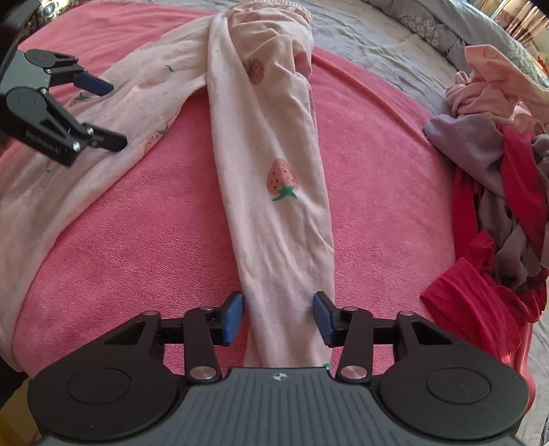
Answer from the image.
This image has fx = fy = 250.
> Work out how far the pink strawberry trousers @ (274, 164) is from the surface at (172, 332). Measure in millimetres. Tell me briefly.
approx 114 millimeters
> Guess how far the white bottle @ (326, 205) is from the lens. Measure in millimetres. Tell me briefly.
I can't answer that: there isn't a white bottle in the photo.
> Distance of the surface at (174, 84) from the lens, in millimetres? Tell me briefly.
Depth: 200 millimeters.
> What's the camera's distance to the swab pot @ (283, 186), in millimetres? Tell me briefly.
I can't spot any swab pot.
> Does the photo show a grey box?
No.
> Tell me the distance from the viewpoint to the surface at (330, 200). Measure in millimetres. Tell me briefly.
Depth: 206 millimeters.
